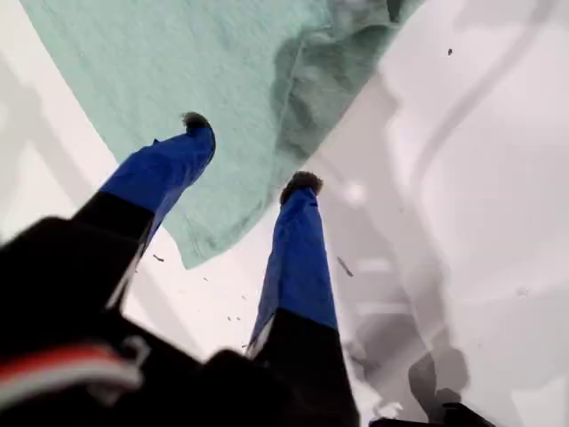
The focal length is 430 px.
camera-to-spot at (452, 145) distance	23.4 cm
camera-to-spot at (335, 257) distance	30.0 cm
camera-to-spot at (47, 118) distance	35.2 cm
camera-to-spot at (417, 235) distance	26.5 cm
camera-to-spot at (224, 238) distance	33.3 cm
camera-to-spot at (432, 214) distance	25.6 cm
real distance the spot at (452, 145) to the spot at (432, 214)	4.3 cm
